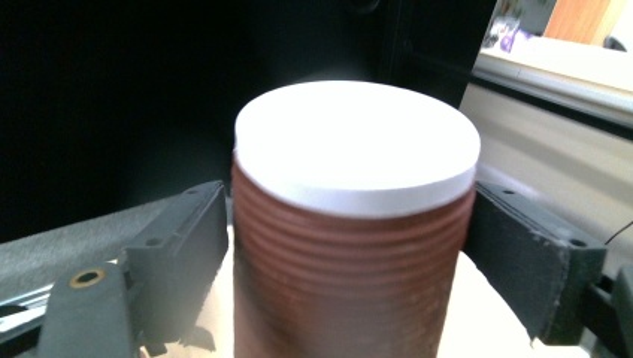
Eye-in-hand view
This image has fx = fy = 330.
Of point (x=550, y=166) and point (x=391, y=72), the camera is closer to point (x=391, y=72).
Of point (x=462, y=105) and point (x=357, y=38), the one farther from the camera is point (x=462, y=105).
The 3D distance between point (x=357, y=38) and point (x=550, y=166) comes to 95.1 centimetres.
